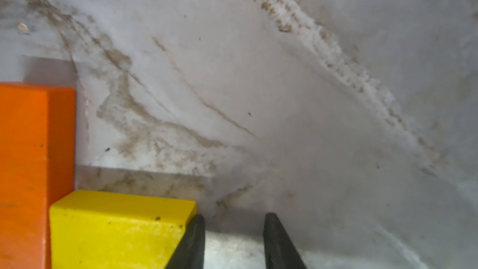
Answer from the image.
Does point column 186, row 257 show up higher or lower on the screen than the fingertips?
Lower.
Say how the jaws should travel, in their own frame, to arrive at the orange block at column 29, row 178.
3.5 inches left, 0.8 inches up and 0.2 inches forward.
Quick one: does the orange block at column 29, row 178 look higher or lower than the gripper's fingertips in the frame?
Higher.
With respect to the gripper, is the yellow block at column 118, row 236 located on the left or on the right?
Left.
